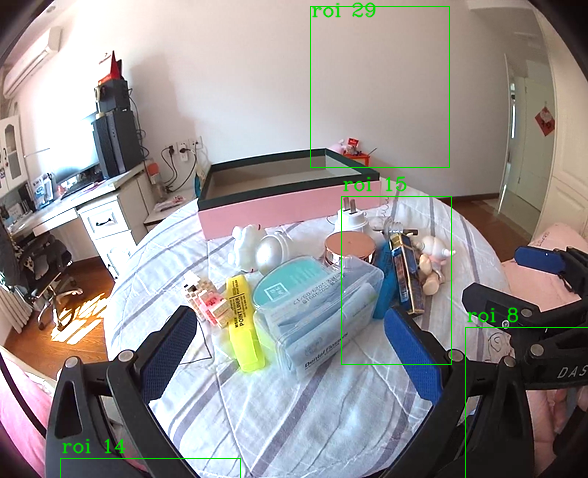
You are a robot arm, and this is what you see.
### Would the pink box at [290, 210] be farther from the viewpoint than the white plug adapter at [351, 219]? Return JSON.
{"answer": true}

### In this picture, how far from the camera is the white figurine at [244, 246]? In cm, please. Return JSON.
{"answer_cm": 22.4}

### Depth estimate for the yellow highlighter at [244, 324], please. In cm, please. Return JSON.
{"answer_cm": 16.9}

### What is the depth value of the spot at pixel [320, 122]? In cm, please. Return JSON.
{"answer_cm": 138.5}

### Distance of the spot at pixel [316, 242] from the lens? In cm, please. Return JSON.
{"answer_cm": 28.6}

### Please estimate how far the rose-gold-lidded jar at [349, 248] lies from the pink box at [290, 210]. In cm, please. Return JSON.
{"answer_cm": 15.3}

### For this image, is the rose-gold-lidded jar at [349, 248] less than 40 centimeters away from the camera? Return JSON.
{"answer": true}

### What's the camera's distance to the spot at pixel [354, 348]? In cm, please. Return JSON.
{"answer_cm": 15.5}

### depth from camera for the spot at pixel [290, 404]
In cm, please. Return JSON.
{"answer_cm": 12.1}

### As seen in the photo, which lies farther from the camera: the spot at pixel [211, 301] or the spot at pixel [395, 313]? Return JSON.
{"answer": "spot at pixel [211, 301]"}

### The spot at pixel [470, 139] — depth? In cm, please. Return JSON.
{"answer_cm": 160.8}

